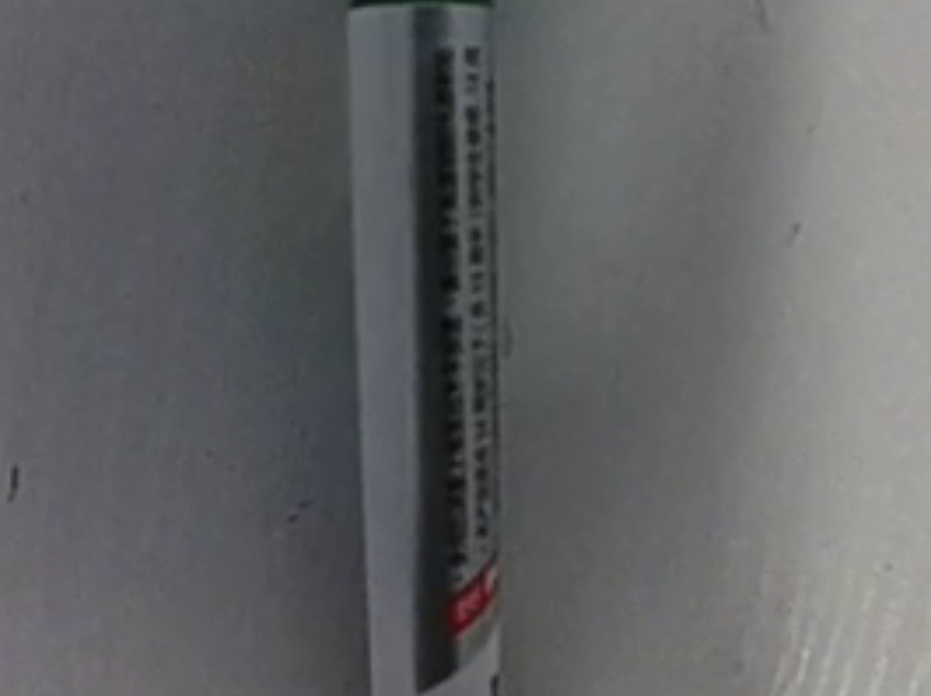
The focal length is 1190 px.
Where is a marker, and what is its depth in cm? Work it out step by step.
Pixel: (425, 103)
Endpoints: (363, 484), (496, 480)
Span in pixels = √((496 − 363)² + (484 − 480)²) = 133 px
True span ≈ 1.0 cm
Depth = focal length × true span / span in pixels = 1190 × 1.0 / 133 = 8.9 cm
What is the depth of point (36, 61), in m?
0.092
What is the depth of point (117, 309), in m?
0.093
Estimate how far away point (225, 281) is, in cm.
9.4
